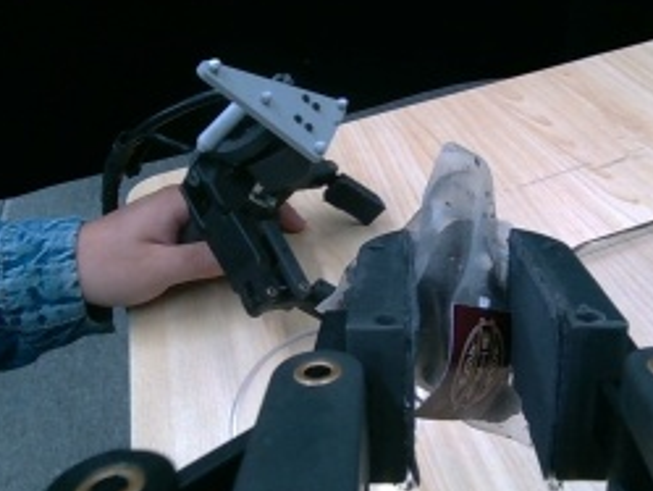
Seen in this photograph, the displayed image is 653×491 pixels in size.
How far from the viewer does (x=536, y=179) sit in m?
0.417

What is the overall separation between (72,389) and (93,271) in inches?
36.16

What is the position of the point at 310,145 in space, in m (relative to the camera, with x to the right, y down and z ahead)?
(-0.007, -0.050, 0.289)

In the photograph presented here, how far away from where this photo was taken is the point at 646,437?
2.27 inches

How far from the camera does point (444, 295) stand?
0.099 m

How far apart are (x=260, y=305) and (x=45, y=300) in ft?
0.438

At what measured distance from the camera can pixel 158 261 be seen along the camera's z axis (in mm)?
354

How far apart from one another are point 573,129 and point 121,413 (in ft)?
3.135

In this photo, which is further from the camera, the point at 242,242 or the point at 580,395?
the point at 242,242

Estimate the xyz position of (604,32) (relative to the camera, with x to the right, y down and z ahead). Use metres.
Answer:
(0.675, -0.519, 1.295)

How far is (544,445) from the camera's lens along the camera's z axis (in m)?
0.078

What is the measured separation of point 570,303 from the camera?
0.074 meters

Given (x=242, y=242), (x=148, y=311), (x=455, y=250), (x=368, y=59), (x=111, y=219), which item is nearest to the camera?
(x=455, y=250)

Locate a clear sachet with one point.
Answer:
[460, 229]

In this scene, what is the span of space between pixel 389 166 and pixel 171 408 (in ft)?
0.794

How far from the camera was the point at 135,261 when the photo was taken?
0.354 m

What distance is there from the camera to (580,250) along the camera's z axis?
13.89 inches

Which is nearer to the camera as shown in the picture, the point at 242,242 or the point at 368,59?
the point at 242,242
